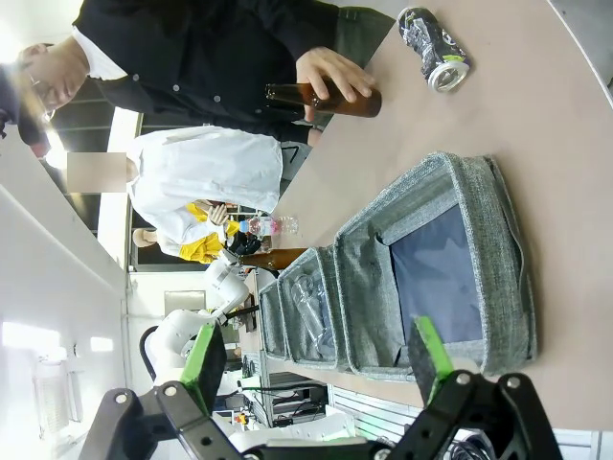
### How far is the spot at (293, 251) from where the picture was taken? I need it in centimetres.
87.3

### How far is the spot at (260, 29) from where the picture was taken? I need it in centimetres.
62.1

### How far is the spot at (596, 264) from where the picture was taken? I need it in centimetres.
22.2

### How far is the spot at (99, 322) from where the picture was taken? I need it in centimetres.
357.4

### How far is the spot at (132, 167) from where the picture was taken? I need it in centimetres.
138.7

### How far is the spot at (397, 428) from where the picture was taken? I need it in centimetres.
74.2

